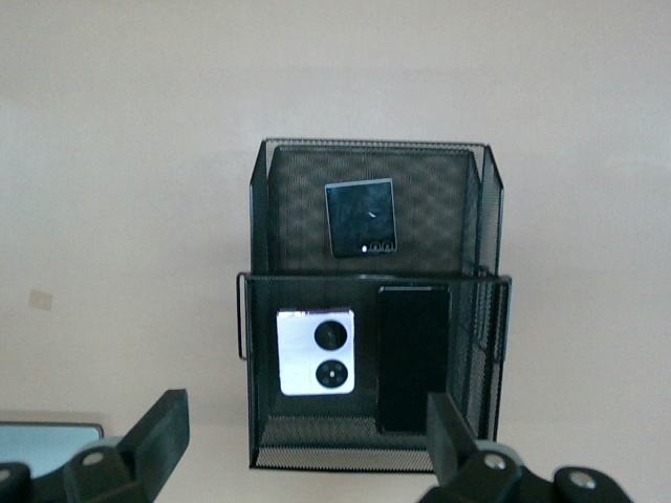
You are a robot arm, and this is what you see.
Question: Lateral shift needed to align the end effector with the small black phone @ (x=362, y=217) (centimeters)? Digits only. Use signs: + is right.
Answer: +3.9

Question: Identify whether the end effector should move up or down in the wrist image to point at the small black phone @ (x=362, y=217).
Answer: up

Question: How deep is the small black phone @ (x=362, y=217) relative to the fingertips, in the gripper's pointing direction (centimeters)? Digits only.
Answer: 28.2

Question: From the jaws, how far left or right is the slab @ (x=414, y=359) (centimeters)? Digits only. Positive means right.
Answer: +9.1

Question: Are you pointing at the lilac phone @ (x=316, y=351) closely enough that the miss is under 5 centimeters? Write 1 for yes and 0 for no.
Answer: 0

Question: how far forward along the tool axis is the slab @ (x=414, y=359) relative to the finger tips
(Unit: centimeters) Digits only.
Answer: 24.0

Question: Approach-axis distance from fingertips to the lilac phone @ (x=316, y=351), please. (Unit: centimeters) Digits only.
Answer: 22.5

